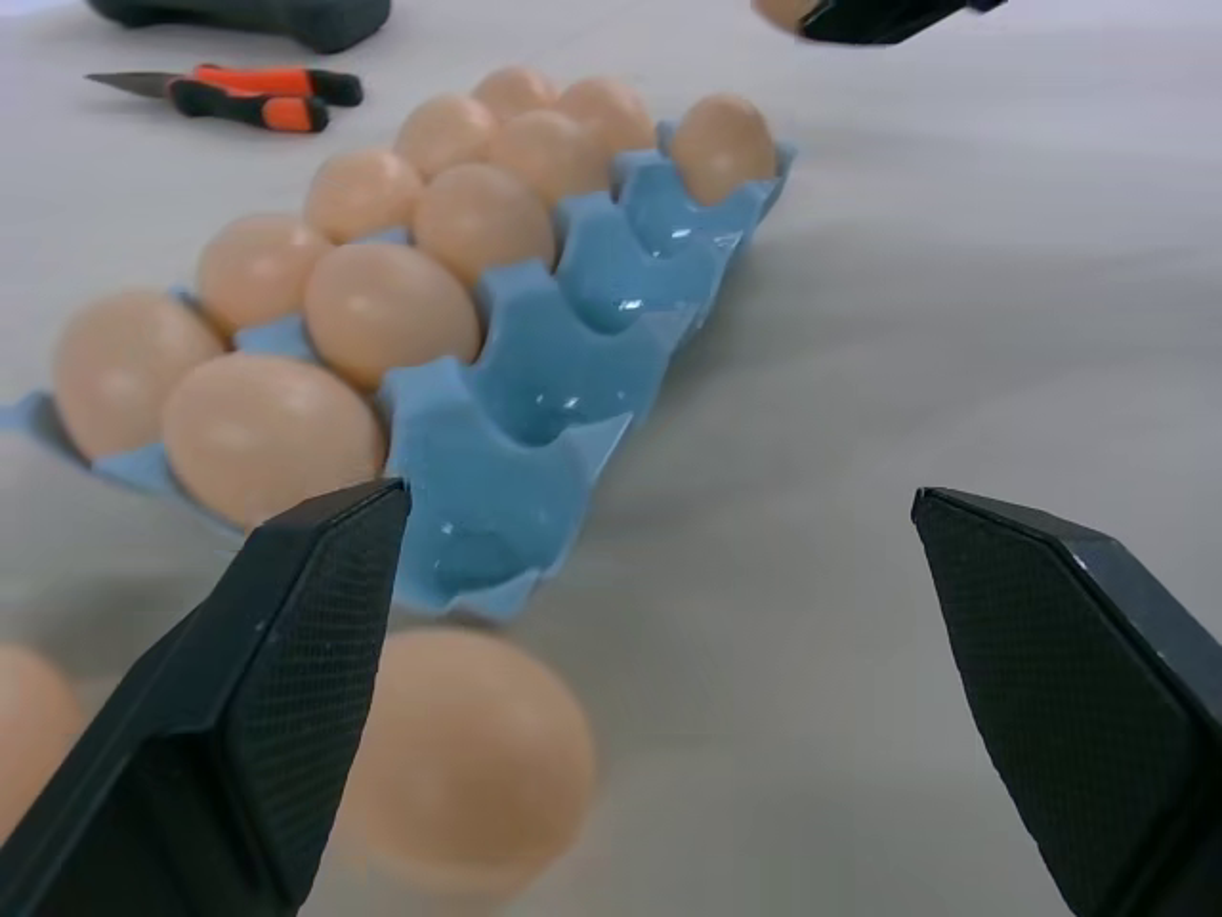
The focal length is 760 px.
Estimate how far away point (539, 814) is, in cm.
11.6
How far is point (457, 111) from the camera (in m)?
0.274
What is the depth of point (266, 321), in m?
0.198
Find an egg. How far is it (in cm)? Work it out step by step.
Location: (134, 342)
Edges: (71, 436), (174, 298)
Apparent span = √((174 - 71)² + (436 - 298)²) = 172 px
Physical span ≈ 4.2 cm
Depth = focal length · physical span / apparent span = 760 · 4.2 / 172 = 18.6 cm
